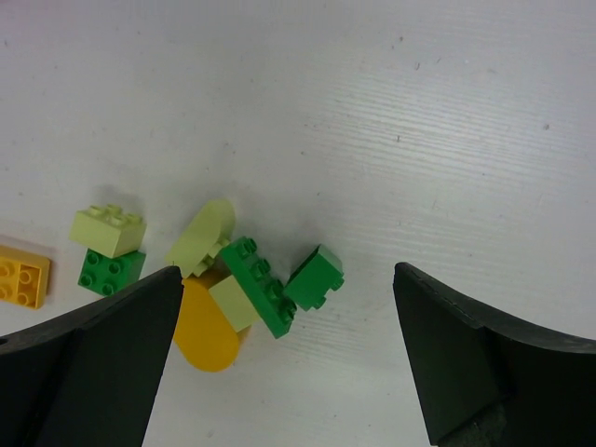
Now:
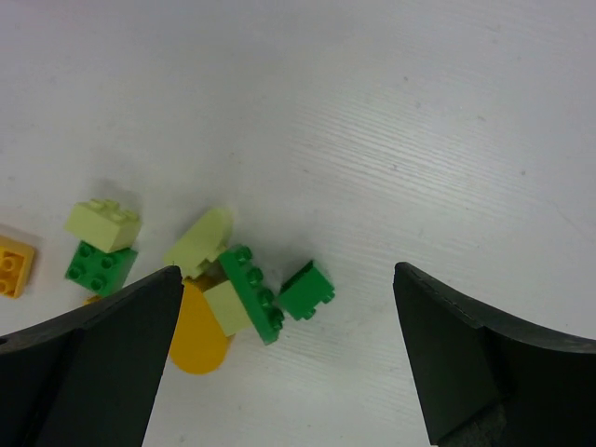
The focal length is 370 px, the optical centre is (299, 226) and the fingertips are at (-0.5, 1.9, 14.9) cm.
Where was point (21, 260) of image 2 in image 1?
[37, 272]
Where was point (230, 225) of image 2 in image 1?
[232, 218]
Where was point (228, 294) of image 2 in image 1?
[233, 289]
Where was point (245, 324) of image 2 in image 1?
[253, 318]
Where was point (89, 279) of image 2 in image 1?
[100, 285]
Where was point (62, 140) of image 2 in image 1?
[60, 150]
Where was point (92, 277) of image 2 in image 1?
[103, 283]
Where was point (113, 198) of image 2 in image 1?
[116, 203]
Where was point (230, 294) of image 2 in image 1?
[235, 289]
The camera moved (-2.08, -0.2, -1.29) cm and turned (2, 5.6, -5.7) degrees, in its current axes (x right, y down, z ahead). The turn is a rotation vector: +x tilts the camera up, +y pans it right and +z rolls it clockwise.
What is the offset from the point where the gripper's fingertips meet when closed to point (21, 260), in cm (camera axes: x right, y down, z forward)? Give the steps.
Same point in image 1: (37, 272)
Lens distortion: small
Without the rotation = (37, 272) rotated by (-2, -5.6, 5.7) degrees = (-27, 259)
Disparity in x = -27 - 21 = -48 px
Pixels from centre = -27 - 299 = -326 px
Depth = (focal length * move right - pixels from centre * move ahead) / disparity = (370 * (-2.08) - (-326) * (-1.29)) / (-48) = (-769.6 - 420.54) / (-48) = -1190.14 / (-48) = 24.8 cm
Right of the camera ≈ -19.0 cm
Down from the camera ≈ 2.3 cm
From the fingertips = (right, down, depth) - fingertips = (-19.0, 2.3, 24.8) - (-0.5, 1.9, 14.9) = (-18.5, 0.4, 9.9) cm
If I closed now, would that point be between the fingertips? no
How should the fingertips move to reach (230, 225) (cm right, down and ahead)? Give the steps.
Same point in image 1: (232, 218)
Lens distortion: small
Without the rotation = (232, 218) rotated by (-2, -5.6, 5.7) degrees = (194, 222)
Disparity in x = 194 - 230 = -36 px
Pixels from centre = 194 - 299 = -105 px
Depth = (focal length * move right - pixels from centre * move ahead) / disparity = (370 * (-2.08) - (-105) * (-1.29)) / (-36) = (-769.6 - 135.45) / (-36) = -905.05 / (-36) = 25.1 cm
Right of the camera = (x - centre x) * depth / focal length = (230 - 299) * 25.1 / 370 = -4.7 cm
Down from the camera = (y - centre y) * depth / focal length = (225 - 226) * 25.1 / 370 = -0.1 cm
From the fingertips = (right, down, depth) - fingertips = (-4.7, -0.1, 25.1) - (-0.5, 1.9, 14.9) = (-4.2, -2.0, 10.2) cm
If I closed now, would that point be between the fingertips? no
